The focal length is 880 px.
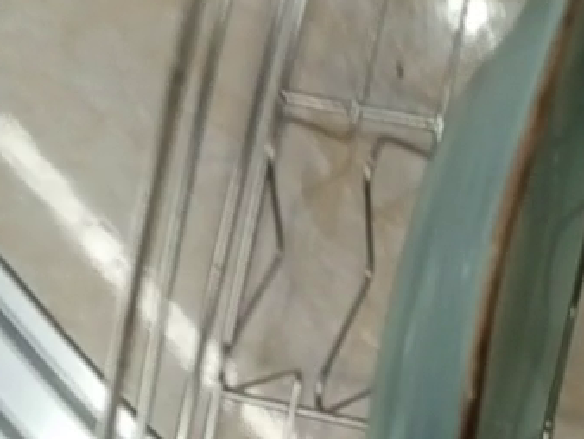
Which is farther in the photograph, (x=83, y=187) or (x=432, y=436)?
(x=83, y=187)

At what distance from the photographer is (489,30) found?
323 mm

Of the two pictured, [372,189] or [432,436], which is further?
[372,189]

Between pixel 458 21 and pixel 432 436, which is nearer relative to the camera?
pixel 432 436

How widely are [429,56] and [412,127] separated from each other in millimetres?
28

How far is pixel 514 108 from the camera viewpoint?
0.450 ft

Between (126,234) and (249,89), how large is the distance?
0.074m

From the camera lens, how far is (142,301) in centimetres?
34.1

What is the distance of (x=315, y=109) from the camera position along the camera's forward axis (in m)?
0.332

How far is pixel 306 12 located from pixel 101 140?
9.4cm

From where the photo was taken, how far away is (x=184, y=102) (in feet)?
1.112

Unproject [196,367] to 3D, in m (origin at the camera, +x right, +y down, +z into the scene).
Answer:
(-0.037, 0.057, 0.338)

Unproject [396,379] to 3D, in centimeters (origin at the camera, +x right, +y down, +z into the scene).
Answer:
(1.7, 2.7, 14.6)

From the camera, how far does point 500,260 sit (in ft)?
0.417

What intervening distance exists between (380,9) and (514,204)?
214 millimetres

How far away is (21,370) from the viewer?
34.8cm

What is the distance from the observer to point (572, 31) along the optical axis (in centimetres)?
14.5

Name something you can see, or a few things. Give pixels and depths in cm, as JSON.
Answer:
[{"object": "upright teal plate", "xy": [495, 273], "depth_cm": 12.7}]
